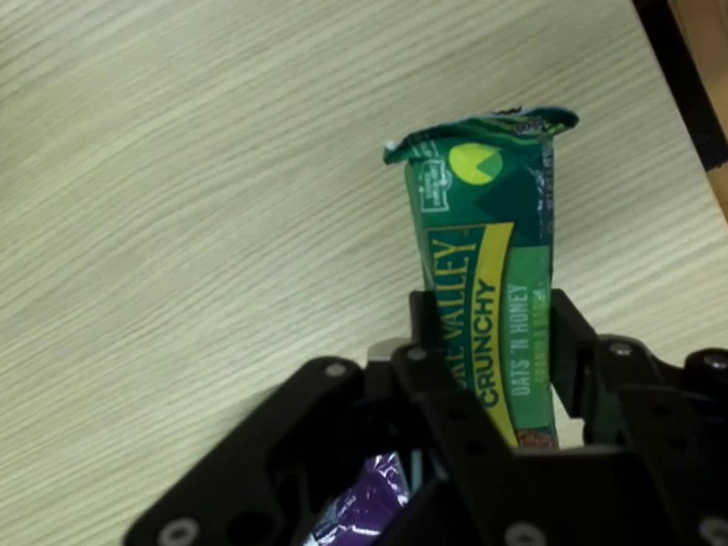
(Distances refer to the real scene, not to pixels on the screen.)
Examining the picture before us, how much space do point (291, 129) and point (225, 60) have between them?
42 mm

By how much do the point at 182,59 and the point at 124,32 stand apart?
0.028m

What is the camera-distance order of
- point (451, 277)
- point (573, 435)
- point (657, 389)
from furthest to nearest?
point (573, 435)
point (451, 277)
point (657, 389)

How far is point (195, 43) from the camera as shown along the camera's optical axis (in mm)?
255

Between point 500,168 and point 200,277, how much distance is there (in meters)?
0.184

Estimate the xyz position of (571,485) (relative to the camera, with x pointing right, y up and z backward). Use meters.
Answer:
(0.032, -0.033, -0.086)

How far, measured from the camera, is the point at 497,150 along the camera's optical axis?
136 mm

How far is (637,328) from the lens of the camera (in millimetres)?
264

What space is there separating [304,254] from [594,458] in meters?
0.196

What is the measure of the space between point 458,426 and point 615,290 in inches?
7.84

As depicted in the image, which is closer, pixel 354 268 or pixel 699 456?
pixel 699 456

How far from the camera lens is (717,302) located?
25.8 cm

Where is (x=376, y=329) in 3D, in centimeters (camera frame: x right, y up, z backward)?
(0.6, -2.8, -27.6)

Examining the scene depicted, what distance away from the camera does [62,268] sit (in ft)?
0.931

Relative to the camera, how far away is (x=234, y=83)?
0.843ft

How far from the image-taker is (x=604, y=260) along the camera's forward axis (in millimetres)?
259

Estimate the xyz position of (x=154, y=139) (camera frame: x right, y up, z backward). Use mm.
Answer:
(-99, 63, -266)

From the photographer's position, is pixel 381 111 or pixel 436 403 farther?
pixel 381 111

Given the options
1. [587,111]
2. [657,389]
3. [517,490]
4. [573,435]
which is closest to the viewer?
[517,490]

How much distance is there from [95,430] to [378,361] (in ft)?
0.761

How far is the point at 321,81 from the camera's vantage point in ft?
0.831

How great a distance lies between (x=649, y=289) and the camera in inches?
10.22

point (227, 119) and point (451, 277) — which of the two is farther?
point (227, 119)
